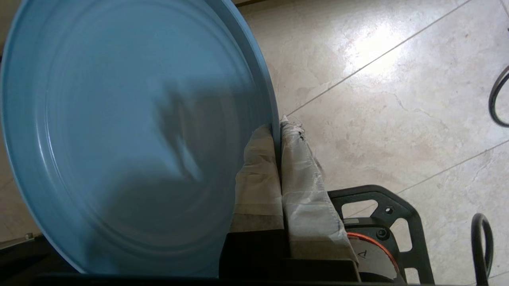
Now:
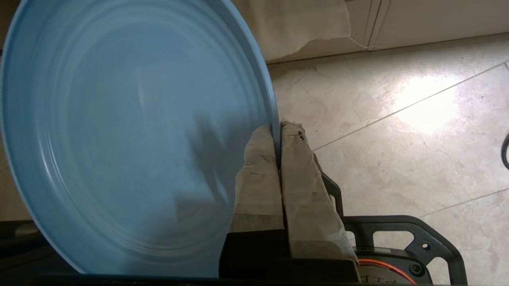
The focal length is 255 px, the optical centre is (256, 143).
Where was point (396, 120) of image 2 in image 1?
[364, 77]
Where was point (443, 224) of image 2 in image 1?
[426, 197]
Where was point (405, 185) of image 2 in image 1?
[380, 158]
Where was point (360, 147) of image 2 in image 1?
[324, 117]
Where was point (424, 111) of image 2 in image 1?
[398, 61]
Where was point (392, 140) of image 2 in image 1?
[361, 104]
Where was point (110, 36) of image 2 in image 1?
out of view
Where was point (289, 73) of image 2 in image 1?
hidden
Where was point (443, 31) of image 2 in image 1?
out of view
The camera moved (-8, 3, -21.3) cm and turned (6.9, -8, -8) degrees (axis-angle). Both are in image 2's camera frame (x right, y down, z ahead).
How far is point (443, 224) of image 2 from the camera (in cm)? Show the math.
In image 1: (426, 197)
Lens distortion: small
Corrected for the turn = (426, 197) rotated by (-6.9, 8, 8) degrees = (479, 268)
Shift in y = 268 − 224 = 44 px
Pixels from centre = 268 − 143 = 125 px
Depth = (focal length × move down − pixels from centre × move ahead) ÷ shift = (255 × 3 − 125 × (-21.3)) ÷ 44 = (765 − (-2662.5)) ÷ 44 = 3427.5 ÷ 44 = 77.9 cm
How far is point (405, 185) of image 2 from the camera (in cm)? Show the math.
In image 1: (380, 158)
Lens distortion: small
Corrected for the turn = (380, 158) rotated by (-6.9, 8, 8) degrees = (425, 213)
Shift in y = 213 − 185 = 28 px
Pixels from centre = 213 − 143 = 70 px
Depth = (focal length × move down − pixels from centre × move ahead) ÷ shift = (255 × 3 − 70 × (-21.3)) ÷ 28 = (765 − (-1491)) ÷ 28 = 2256 ÷ 28 = 80.6 cm
